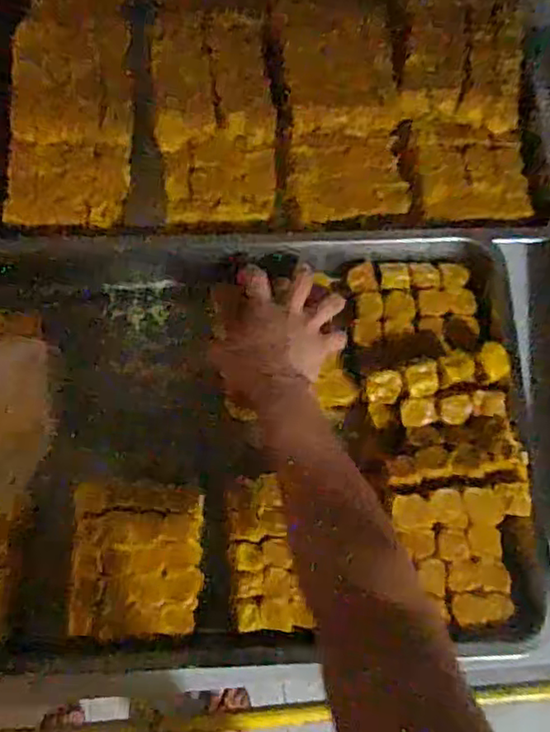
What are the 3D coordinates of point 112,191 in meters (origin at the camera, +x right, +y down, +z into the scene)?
(-0.167, -0.177, 0.678)

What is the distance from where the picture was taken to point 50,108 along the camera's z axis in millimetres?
679

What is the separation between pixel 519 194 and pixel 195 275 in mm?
340

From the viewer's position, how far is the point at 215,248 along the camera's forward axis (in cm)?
66.9

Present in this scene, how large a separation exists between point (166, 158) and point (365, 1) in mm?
277

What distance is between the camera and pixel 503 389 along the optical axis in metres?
0.599

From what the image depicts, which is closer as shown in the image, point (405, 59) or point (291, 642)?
point (291, 642)

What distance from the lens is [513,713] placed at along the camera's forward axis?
137.8 centimetres

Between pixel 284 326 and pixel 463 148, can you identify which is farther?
pixel 463 148

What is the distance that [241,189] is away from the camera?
0.683m

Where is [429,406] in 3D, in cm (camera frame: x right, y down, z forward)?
(13.6, 3.8, 58.6)

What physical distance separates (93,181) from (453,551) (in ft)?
1.646

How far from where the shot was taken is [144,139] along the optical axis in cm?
69.1

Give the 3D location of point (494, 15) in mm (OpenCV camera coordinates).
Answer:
(231, -369, 755)

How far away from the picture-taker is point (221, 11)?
2.363 feet

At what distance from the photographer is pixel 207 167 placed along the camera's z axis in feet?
2.251

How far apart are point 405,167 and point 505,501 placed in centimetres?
35.6

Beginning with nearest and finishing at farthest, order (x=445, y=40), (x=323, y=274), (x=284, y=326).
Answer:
1. (x=284, y=326)
2. (x=323, y=274)
3. (x=445, y=40)

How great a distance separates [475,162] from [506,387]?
25.2 centimetres

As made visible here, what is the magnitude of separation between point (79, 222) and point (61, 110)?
0.387 ft

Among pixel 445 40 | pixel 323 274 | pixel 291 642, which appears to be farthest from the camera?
pixel 445 40

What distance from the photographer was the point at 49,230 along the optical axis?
2.160 feet
